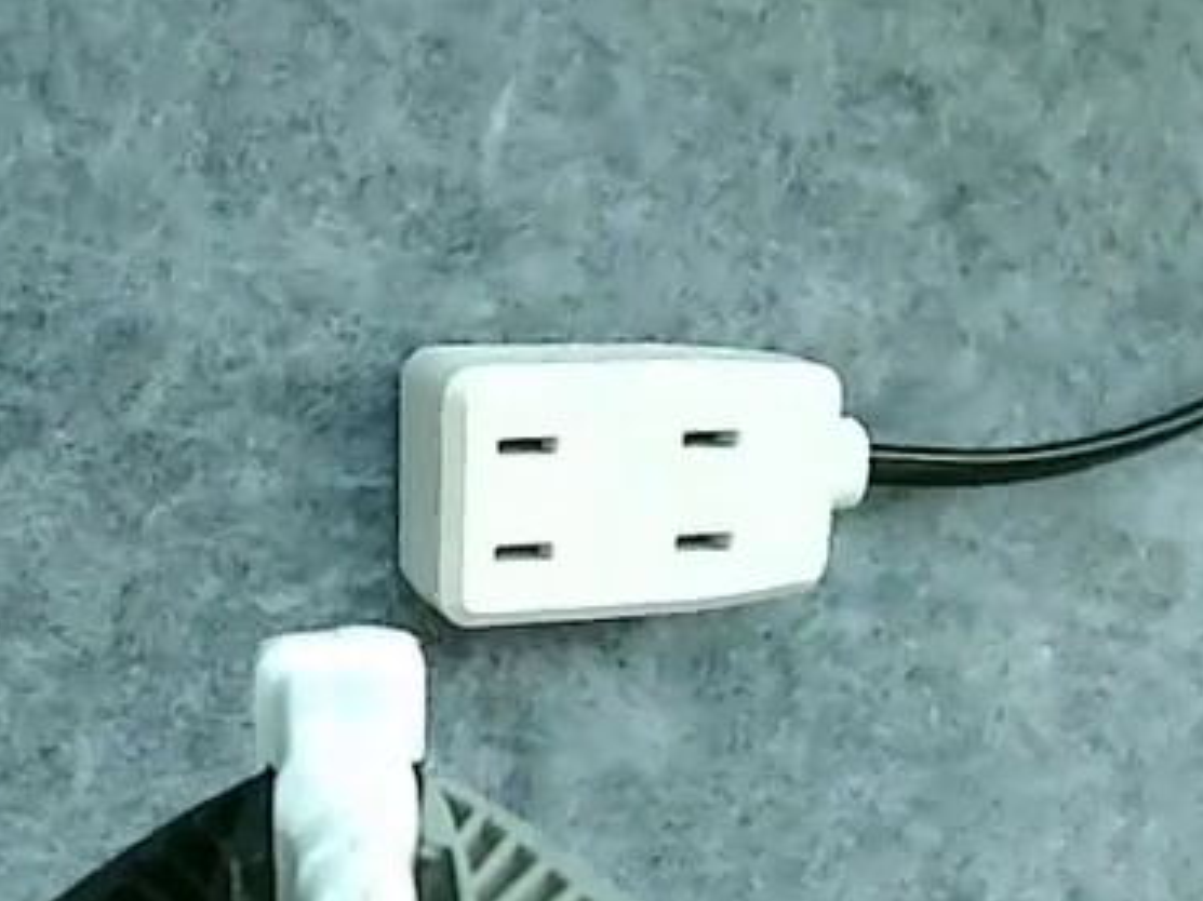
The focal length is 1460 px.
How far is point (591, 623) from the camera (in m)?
0.20
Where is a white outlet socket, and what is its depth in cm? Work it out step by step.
Position in the image: (630, 478)
Opposite edges: (400, 486), (867, 486)
Span in the image = 867 - 400 = 467 px
Actual span: about 6.0 cm
Distance from the camera = focal length * actual span / span in the image = 1460 * 6.0 / 467 = 18.8 cm
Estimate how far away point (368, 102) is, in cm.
17.7
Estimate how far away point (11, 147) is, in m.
0.17
